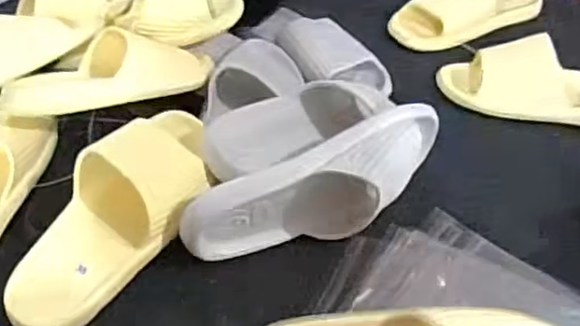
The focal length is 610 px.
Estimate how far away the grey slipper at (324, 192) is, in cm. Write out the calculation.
Opposite edges: (182, 244), (438, 129)
Physical size parallel to the image plane: about 25.5 cm
Size in pixels = sqrt((438 - 182)^2 + (244 - 129)^2) = 281 px
Depth = focal length * physical size / size in pixels = 610 * 25.5 / 281 = 55.4 cm
